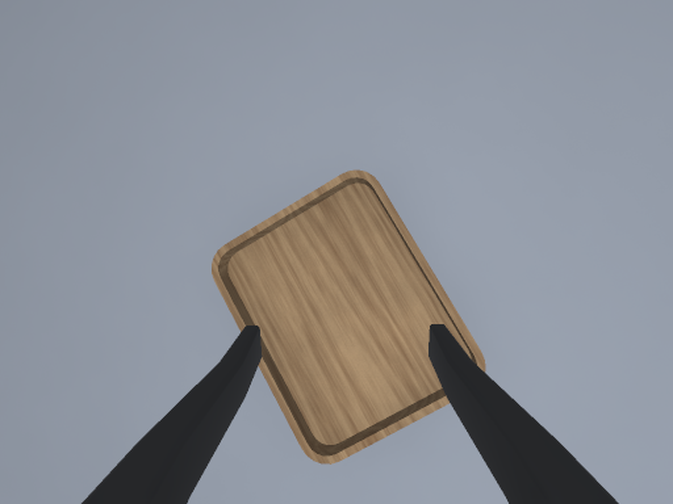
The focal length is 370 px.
the tray located at (341, 315) range from camera: 21 centimetres.
depth to pixel (321, 406): 20 centimetres.
distance from camera to pixel (580, 99): 20 centimetres.
